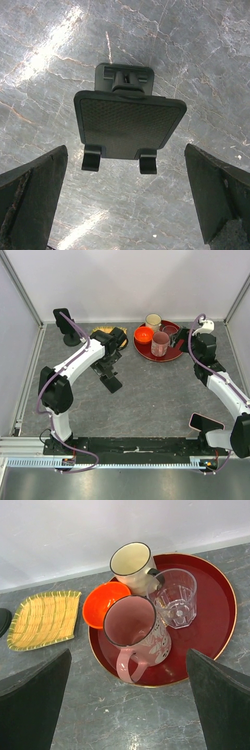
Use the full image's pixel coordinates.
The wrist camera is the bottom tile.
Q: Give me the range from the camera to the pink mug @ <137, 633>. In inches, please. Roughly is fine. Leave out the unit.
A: 15
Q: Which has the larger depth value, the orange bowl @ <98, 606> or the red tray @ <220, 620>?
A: orange bowl
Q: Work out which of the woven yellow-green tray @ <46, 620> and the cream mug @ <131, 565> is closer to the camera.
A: cream mug
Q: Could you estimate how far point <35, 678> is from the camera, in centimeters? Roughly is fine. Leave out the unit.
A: 10
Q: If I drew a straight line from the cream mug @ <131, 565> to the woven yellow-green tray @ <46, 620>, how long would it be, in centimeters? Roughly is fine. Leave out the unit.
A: 28
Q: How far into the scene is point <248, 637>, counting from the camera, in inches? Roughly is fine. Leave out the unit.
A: 13
